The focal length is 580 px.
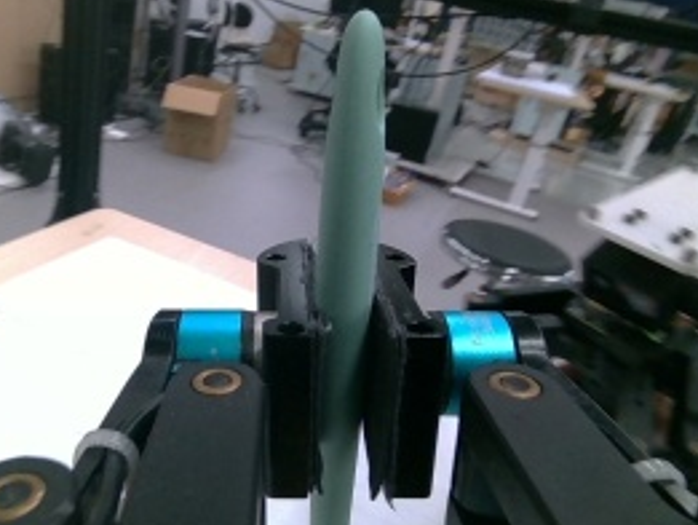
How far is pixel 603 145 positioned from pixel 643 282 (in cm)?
514.9

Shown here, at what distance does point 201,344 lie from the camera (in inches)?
3.26

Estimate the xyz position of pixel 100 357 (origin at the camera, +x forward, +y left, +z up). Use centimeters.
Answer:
(46.5, 20.9, -8.0)

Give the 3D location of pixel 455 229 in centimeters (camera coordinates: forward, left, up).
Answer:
(152.4, -26.5, 8.5)

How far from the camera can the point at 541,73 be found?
143.94 inches

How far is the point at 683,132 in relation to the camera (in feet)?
16.688

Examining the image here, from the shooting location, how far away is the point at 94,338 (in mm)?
484

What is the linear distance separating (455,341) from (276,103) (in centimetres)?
470.0

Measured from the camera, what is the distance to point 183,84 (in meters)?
2.834

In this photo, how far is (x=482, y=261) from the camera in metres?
1.391

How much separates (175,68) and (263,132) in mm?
674

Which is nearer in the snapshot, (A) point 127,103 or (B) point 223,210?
(B) point 223,210

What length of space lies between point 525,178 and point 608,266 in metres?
3.270

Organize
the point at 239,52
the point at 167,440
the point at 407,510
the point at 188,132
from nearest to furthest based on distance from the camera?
the point at 167,440, the point at 407,510, the point at 188,132, the point at 239,52

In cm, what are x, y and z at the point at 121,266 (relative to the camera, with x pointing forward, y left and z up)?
(60.3, 24.6, -0.4)

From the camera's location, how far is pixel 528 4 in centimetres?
99.1

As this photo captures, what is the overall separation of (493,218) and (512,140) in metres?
1.572

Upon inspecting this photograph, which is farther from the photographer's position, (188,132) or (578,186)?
(578,186)

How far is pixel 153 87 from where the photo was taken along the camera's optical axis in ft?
11.352

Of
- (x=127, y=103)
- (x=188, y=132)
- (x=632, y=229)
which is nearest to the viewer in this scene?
(x=632, y=229)

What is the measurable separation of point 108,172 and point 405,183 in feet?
5.002

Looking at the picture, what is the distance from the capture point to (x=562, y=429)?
0.067 m

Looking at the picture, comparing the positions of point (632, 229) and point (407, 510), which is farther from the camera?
point (407, 510)
